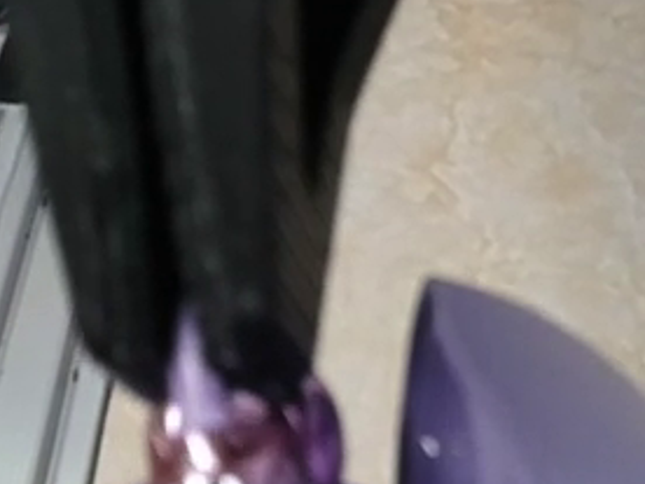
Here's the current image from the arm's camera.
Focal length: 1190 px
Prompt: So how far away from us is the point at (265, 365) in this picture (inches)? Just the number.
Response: 3.5

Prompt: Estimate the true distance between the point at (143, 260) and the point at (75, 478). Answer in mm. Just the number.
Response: 323

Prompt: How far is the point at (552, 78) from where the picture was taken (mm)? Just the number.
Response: 516

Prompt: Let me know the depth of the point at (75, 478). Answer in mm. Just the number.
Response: 394

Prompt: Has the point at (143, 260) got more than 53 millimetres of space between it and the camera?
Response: Yep

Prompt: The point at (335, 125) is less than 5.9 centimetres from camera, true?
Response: Nope

